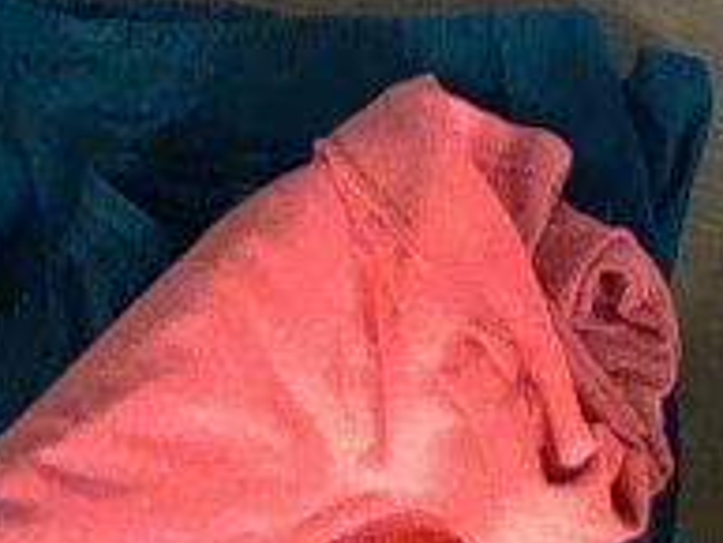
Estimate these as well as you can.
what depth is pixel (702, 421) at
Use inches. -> 18 in
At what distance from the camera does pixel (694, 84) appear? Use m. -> 0.45 m
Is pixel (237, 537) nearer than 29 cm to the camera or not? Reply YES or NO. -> NO
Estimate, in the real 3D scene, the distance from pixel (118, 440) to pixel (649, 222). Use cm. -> 20 cm
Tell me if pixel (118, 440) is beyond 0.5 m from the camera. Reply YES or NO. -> NO
